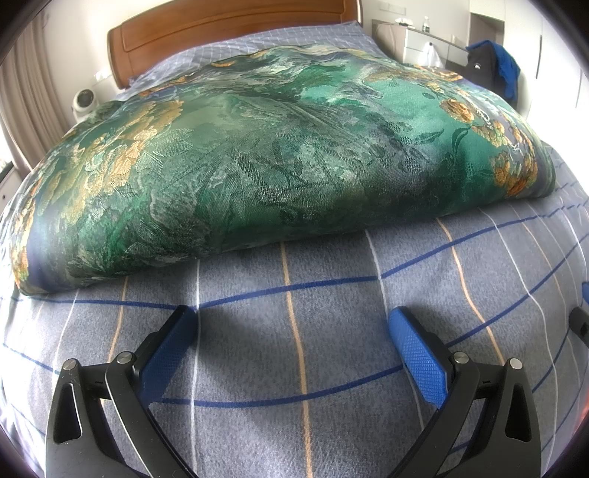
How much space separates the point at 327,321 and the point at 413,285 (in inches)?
1.78

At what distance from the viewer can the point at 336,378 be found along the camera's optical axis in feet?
0.24

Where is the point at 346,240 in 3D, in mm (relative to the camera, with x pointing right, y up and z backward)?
(26, -1, -115)

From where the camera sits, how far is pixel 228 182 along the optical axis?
83 mm

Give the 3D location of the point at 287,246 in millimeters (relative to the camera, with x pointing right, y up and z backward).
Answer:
(-3, -4, -111)

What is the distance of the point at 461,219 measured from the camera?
117 mm

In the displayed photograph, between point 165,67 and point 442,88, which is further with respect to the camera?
point 165,67

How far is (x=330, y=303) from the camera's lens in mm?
92

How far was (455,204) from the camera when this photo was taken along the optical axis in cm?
10.2

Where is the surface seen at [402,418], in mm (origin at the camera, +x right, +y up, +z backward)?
(42, -68, -61)

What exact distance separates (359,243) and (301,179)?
0.160 ft

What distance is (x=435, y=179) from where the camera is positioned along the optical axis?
0.09 metres

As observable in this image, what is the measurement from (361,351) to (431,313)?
0.124 feet

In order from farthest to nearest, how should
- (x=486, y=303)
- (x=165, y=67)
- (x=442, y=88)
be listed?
(x=165, y=67) > (x=442, y=88) > (x=486, y=303)

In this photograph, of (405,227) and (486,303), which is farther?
(405,227)

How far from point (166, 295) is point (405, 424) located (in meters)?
0.12

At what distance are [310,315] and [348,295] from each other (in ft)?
0.06

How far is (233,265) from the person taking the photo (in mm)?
106

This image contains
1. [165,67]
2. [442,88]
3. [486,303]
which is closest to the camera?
[486,303]

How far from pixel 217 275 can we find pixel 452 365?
0.10 metres

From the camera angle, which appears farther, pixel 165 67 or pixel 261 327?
pixel 165 67

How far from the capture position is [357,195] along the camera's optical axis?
0.09 metres

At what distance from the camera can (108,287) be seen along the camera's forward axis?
9.9 centimetres
